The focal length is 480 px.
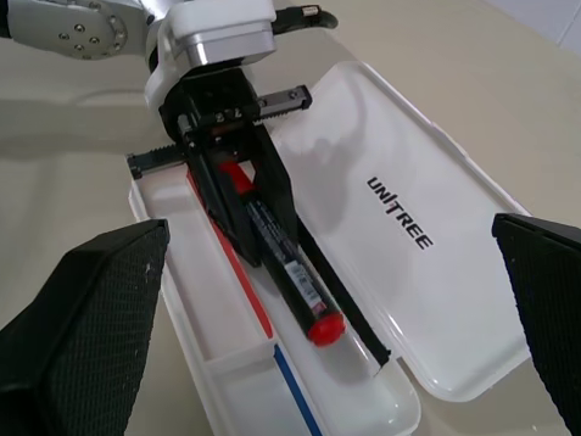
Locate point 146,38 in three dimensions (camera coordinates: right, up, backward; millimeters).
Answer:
(-85, 106, -278)

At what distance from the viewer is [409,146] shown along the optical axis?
0.930ft

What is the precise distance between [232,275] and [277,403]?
0.073 m

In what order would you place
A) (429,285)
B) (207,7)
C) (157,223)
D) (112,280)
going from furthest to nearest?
(429,285) > (207,7) > (157,223) > (112,280)

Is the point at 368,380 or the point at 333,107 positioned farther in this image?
the point at 333,107

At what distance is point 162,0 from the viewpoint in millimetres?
262

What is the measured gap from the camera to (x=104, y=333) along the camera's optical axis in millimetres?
71

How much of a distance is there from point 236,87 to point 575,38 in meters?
0.654

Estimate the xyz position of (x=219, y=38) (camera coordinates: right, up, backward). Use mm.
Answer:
(-29, 75, -196)

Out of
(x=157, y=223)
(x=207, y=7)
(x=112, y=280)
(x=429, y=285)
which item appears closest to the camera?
(x=112, y=280)

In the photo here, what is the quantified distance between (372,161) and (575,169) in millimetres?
249

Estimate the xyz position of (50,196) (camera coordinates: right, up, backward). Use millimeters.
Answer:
(-143, 13, -284)

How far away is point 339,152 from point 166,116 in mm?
111

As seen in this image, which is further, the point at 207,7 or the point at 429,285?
the point at 429,285

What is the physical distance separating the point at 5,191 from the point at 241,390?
185 mm

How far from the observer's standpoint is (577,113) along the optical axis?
52.2 cm

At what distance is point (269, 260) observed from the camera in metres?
0.224

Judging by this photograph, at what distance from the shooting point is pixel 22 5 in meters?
0.253

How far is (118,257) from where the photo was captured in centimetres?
7.6

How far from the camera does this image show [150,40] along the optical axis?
27.7cm

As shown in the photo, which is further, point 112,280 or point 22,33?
point 22,33

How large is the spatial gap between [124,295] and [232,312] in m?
0.171

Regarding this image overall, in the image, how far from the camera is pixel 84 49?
11.07 inches
